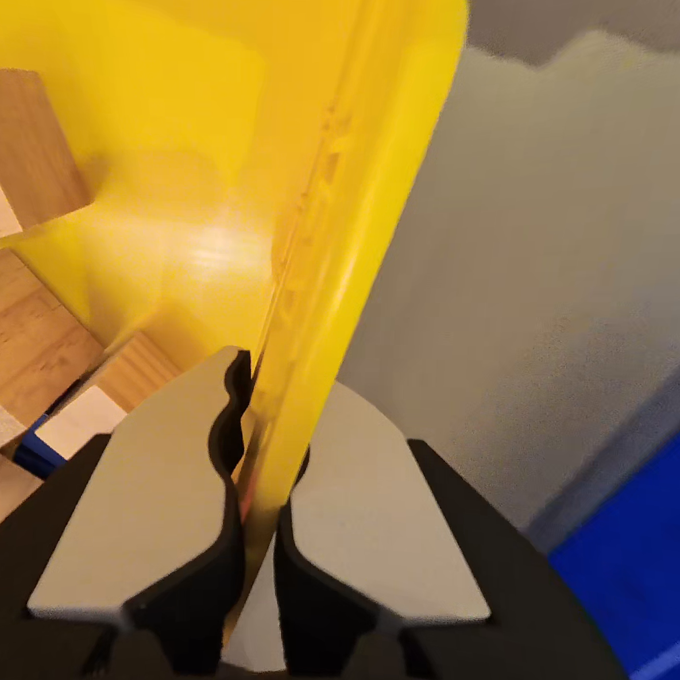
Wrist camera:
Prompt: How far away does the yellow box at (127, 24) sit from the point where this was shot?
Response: 134 millimetres

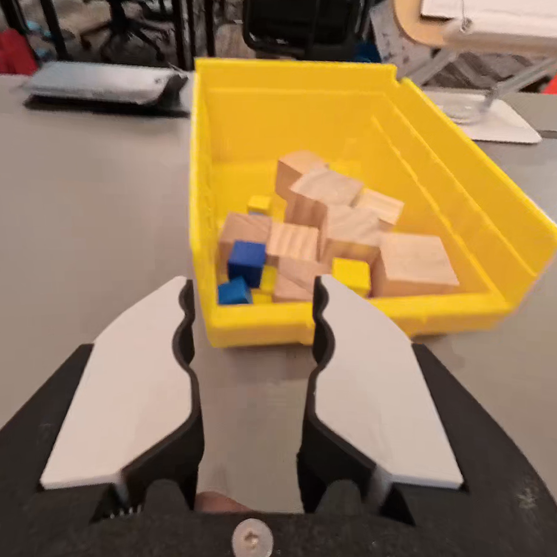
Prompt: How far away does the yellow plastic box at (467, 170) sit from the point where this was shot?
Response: 279 millimetres

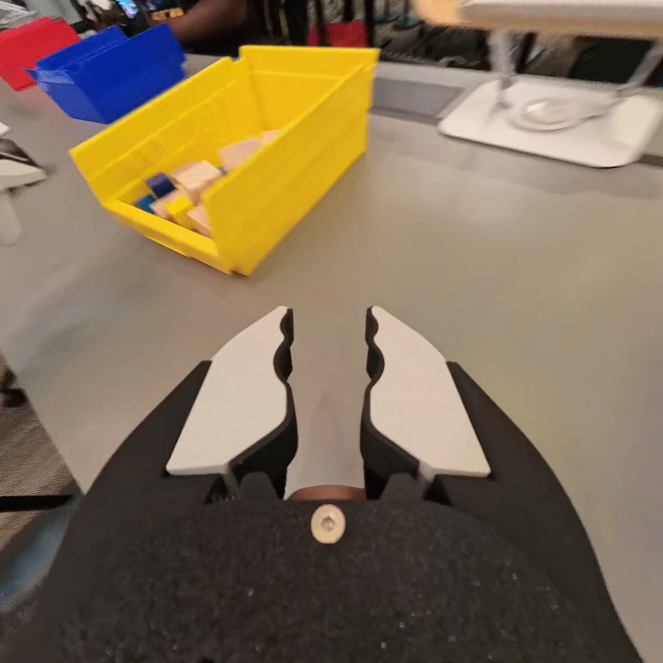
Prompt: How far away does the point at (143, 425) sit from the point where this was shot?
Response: 71 millimetres

